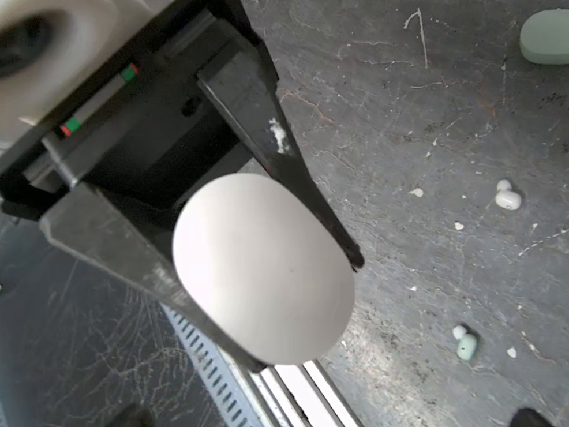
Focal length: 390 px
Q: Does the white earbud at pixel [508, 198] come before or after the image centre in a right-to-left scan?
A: Before.
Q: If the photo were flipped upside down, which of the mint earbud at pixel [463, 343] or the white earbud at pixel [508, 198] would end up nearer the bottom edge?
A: The white earbud.
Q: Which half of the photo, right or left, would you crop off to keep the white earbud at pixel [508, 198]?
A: Left.
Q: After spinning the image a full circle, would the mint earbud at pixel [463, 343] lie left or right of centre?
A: Right.
